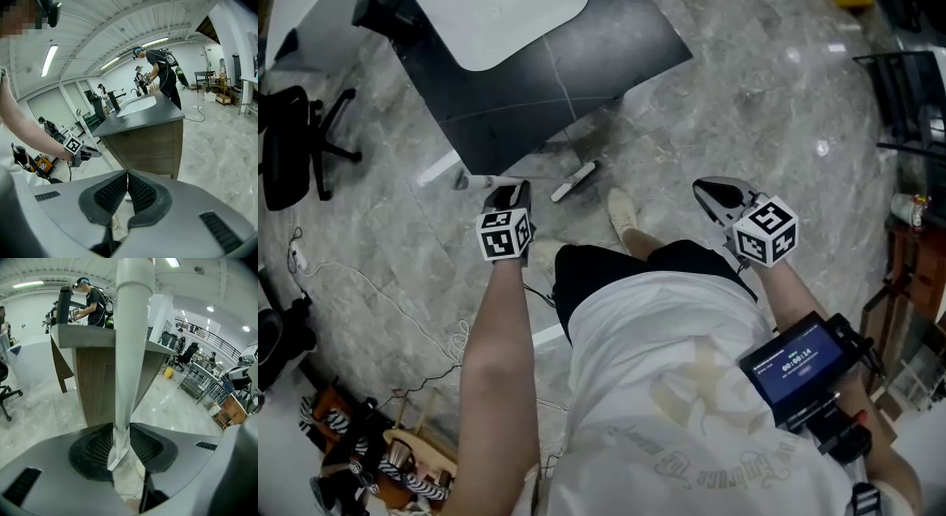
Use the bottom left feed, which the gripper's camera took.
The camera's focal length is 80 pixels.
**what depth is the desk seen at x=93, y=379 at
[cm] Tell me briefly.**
Somewhere near 11.3 centimeters.

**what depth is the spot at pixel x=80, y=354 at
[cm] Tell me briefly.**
Somewhere near 7.4 centimeters.

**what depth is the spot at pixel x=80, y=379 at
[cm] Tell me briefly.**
Somewhere near 9.4 centimeters.

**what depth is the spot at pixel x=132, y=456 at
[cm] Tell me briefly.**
Somewhere near 53.4 centimeters.

